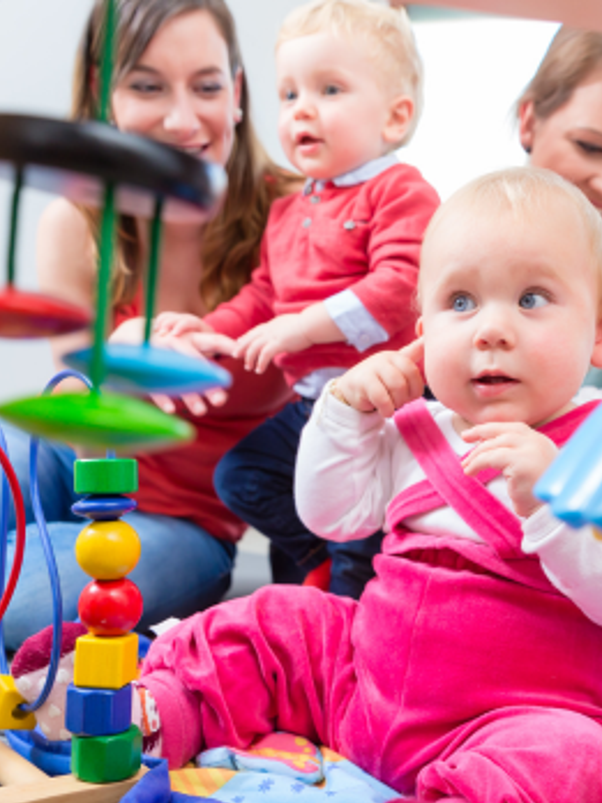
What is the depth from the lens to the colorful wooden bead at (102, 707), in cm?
65.6
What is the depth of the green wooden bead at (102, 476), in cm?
67.2
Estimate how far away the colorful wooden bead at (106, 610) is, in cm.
66.5
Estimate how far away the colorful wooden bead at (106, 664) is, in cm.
65.5
